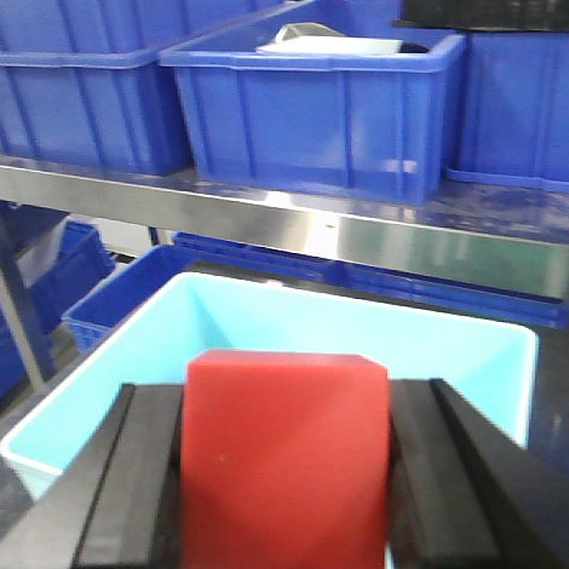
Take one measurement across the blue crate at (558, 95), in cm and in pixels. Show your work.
Actual size ≈ 17.2 cm
Opposite edges: (557, 190), (559, 33)
Size in pixels = √((559 − 557)² + (190 − 33)²) = 157 px
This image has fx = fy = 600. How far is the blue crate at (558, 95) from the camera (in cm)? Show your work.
Distance = focal length × actual size / size in pixels = 600 × 17.2 / 157 = 65.7 cm
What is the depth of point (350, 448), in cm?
9.9
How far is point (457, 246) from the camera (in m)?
0.61
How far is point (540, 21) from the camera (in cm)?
64.3
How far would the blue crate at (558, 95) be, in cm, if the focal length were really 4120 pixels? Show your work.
Distance = focal length × actual size / size in pixels = 4120 × 17.2 / 157 = 451.4 cm
